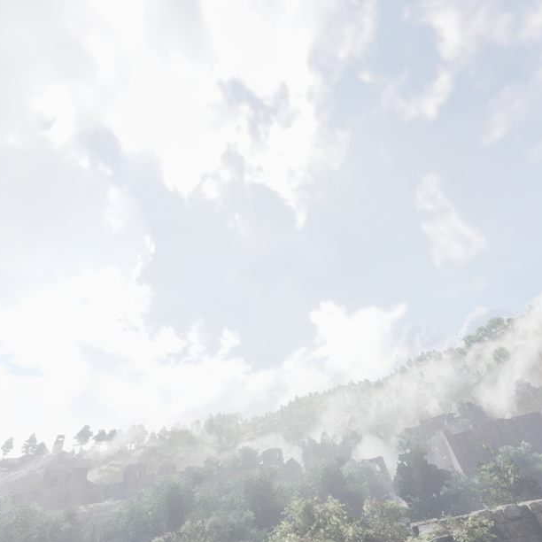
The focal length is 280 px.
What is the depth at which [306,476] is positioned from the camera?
1629 inches

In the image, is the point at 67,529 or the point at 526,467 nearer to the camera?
the point at 67,529

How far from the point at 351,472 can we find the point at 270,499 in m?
12.0

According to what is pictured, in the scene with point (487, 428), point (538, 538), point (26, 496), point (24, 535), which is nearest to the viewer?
point (538, 538)

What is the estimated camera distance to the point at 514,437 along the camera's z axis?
4966 centimetres

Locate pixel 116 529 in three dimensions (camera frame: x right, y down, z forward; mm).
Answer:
(-15754, 26126, 29146)

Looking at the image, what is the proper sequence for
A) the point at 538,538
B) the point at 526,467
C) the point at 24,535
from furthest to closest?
the point at 526,467, the point at 24,535, the point at 538,538

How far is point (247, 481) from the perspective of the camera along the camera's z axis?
127 ft

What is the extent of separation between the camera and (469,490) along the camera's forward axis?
1651 inches

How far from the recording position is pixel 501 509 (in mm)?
12585

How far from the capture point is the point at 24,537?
23.5m

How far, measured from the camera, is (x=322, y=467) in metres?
41.8

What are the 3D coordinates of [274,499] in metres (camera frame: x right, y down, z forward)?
(0.40, 29.91, 37.69)

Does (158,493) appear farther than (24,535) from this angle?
Yes

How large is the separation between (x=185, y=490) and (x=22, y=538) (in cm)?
1414

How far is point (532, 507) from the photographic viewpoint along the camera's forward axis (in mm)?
12185

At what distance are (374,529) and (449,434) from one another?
5637 cm

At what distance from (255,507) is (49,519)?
76.6 feet

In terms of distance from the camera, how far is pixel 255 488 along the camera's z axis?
39.4 meters

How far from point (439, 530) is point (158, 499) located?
31.9 m

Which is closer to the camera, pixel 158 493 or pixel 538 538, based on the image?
pixel 538 538

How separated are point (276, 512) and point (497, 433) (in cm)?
4206

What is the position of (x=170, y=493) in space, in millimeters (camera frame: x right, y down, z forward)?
(-11170, 24539, 31736)
